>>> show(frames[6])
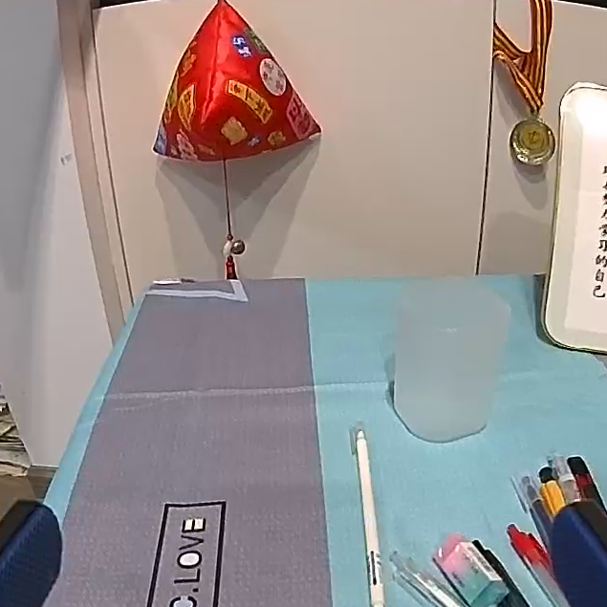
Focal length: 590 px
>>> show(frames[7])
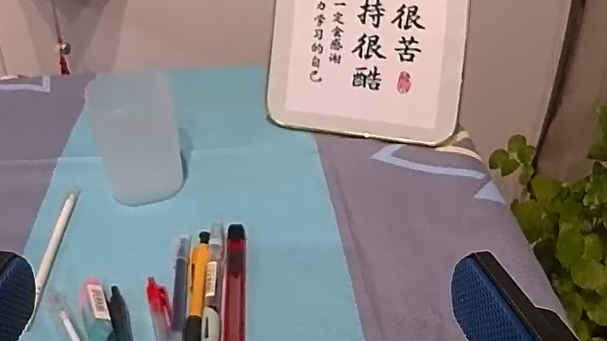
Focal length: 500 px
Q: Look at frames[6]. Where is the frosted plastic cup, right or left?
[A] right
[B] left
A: A
